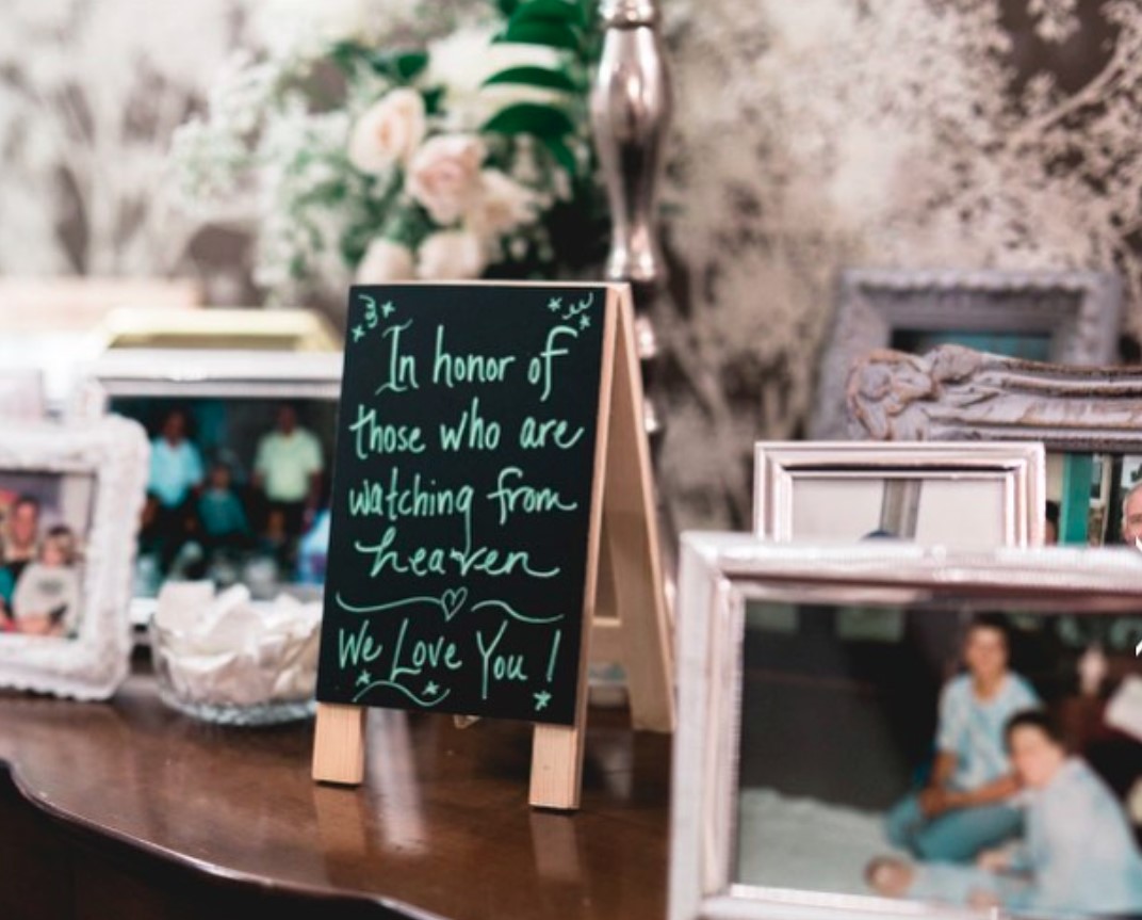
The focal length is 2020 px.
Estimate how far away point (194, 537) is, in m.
1.180
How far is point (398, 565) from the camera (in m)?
0.983
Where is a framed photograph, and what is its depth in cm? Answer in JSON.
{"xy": [965, 321], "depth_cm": 115.9}
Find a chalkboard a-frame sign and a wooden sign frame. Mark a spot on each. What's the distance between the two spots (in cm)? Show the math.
Chalkboard a-frame sign: at (487, 520), depth ≈ 97.2 cm
Wooden sign frame: at (608, 588), depth ≈ 107.9 cm
Offset across the image ≈ 7.3 cm
Depth offset = 107.9 − 97.2 = 10.7 cm
Distance = √(offset across the image² + depth offset²) = √(7.3² + 10.7²) = 13.0 cm
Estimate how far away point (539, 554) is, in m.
0.961
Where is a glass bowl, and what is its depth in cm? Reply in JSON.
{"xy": [233, 681], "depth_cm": 106.2}
